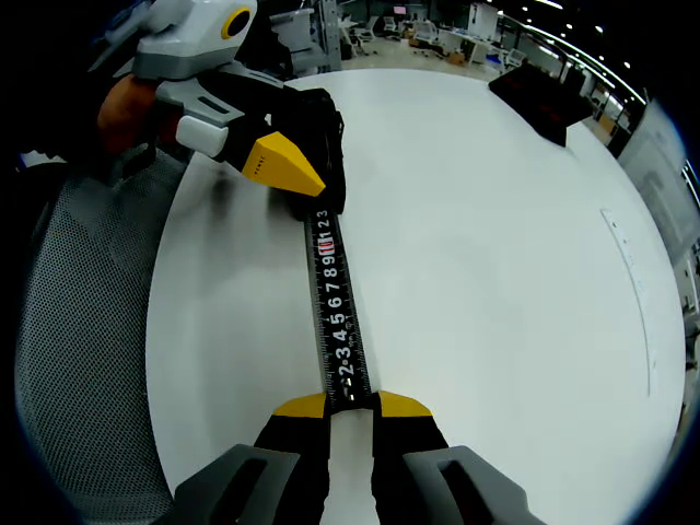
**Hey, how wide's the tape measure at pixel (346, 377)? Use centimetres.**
~2.3 cm

